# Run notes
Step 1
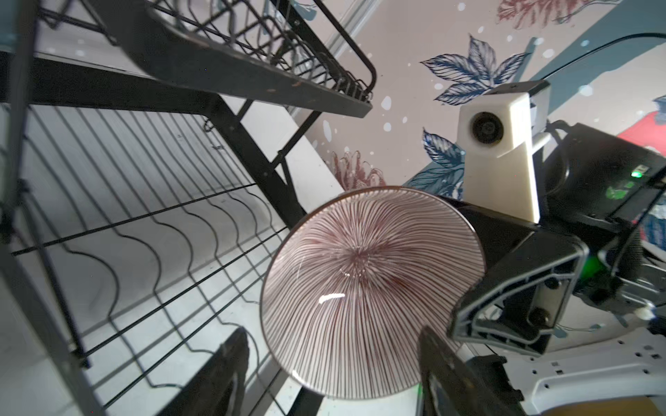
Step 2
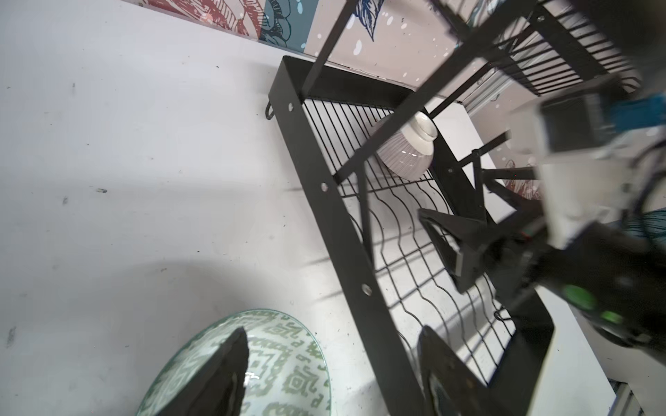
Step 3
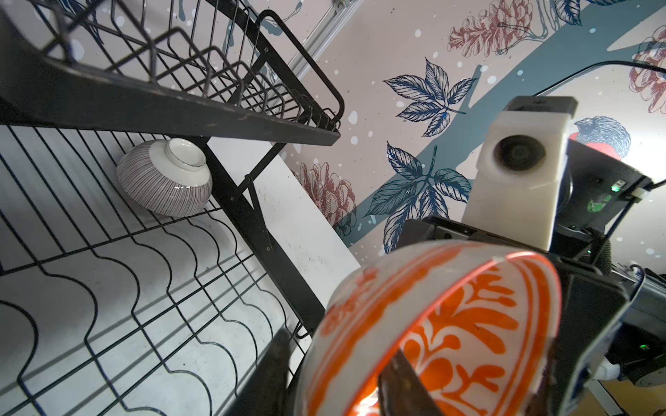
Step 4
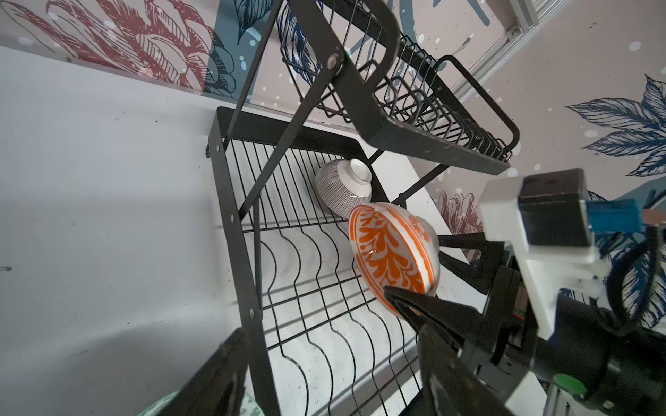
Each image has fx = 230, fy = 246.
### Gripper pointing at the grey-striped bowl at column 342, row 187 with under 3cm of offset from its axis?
no

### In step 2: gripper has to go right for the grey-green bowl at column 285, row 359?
no

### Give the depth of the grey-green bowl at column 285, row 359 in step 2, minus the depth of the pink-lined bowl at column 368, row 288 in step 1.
3.9cm

